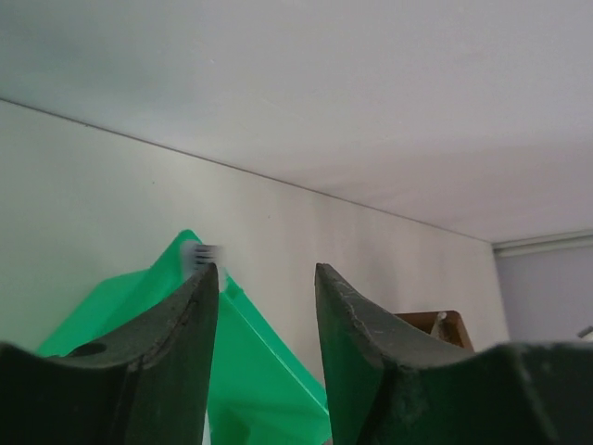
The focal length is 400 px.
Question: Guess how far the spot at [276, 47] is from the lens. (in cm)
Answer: About 16.5 cm.

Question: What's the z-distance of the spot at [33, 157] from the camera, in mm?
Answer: About 188 mm.

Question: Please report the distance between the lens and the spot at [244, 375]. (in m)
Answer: About 0.210 m.

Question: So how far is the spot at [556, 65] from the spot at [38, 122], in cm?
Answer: About 25.6 cm.

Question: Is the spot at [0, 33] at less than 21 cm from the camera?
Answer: Yes.

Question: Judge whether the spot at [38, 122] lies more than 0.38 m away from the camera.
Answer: No.

